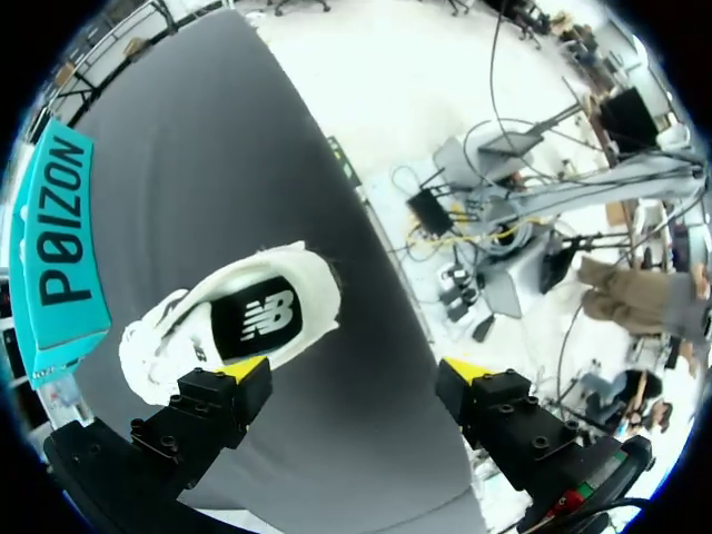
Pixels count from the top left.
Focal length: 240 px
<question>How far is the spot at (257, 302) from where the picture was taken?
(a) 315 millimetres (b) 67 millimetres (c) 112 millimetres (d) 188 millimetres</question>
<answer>d</answer>
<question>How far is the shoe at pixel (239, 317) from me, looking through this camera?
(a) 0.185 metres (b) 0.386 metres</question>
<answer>a</answer>
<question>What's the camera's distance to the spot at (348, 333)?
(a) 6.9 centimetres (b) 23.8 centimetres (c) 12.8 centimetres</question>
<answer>b</answer>
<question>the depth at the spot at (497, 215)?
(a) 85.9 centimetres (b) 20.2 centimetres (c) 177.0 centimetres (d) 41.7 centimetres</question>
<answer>a</answer>
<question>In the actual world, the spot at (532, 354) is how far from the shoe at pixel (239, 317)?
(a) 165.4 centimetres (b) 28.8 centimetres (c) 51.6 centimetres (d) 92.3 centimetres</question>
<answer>a</answer>
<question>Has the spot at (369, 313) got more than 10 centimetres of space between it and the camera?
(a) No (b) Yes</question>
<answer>b</answer>
